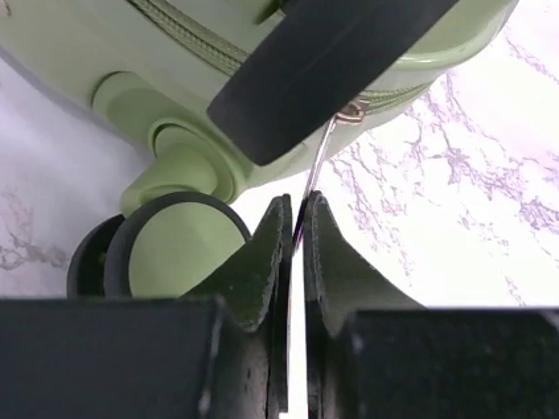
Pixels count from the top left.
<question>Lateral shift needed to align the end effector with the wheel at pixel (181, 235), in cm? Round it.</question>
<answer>4 cm left</answer>
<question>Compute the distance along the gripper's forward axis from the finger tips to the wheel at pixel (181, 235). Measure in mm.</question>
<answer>~6 mm</answer>
